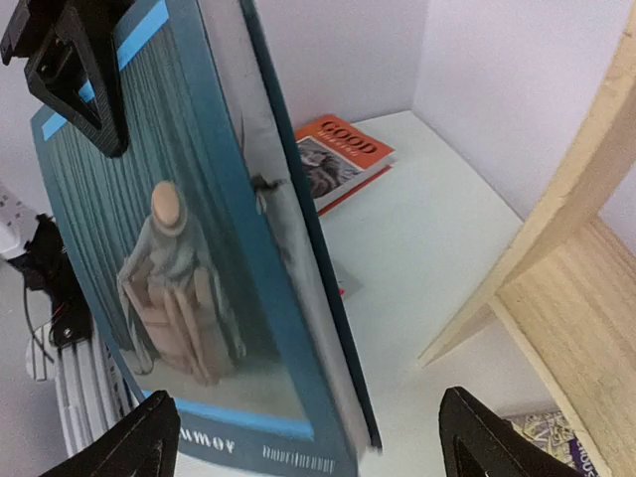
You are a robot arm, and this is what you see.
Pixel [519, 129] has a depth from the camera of 0.514 m.
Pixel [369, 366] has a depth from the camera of 0.416 m.
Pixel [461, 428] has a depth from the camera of 0.078 m.
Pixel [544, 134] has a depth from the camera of 0.469 m.
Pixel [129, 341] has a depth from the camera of 0.190 m.
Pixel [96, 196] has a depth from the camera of 0.160 m.
